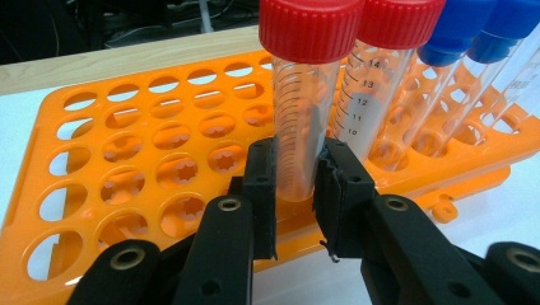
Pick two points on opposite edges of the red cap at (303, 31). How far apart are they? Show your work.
Real size ≈ 1.7 cm
Opposite edges: (259, 31), (357, 31)
Size in pixels = 357 - 259 = 98 px
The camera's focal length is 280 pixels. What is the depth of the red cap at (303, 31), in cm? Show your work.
Distance from the camera = focal length · real size / size in pixels = 280 · 1.7 / 98 = 4.9 cm
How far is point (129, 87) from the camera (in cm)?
16.4
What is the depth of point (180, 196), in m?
0.113
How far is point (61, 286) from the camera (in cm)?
9.0
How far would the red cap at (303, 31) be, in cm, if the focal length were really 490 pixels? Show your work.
Distance from the camera = focal length · real size / size in pixels = 490 · 1.7 / 98 = 8.5 cm
